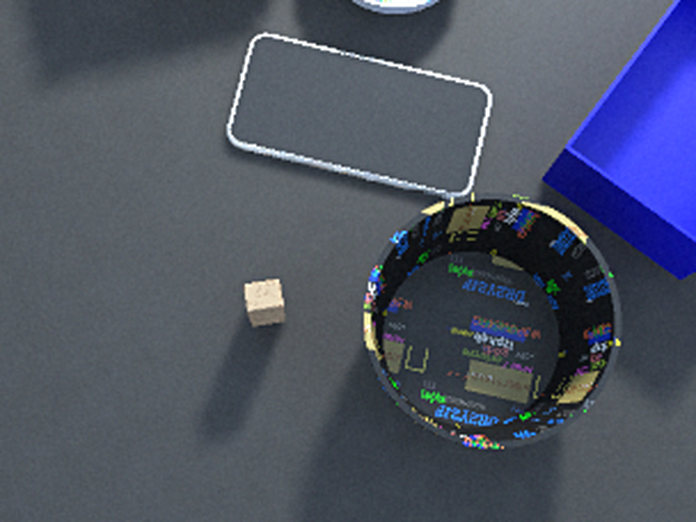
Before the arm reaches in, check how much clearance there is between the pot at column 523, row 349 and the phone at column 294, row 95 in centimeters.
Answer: 2.8
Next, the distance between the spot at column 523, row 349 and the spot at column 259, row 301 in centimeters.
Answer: 16.1
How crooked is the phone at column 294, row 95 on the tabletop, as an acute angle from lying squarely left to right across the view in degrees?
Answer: 14
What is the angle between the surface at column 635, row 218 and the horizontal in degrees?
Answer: 90
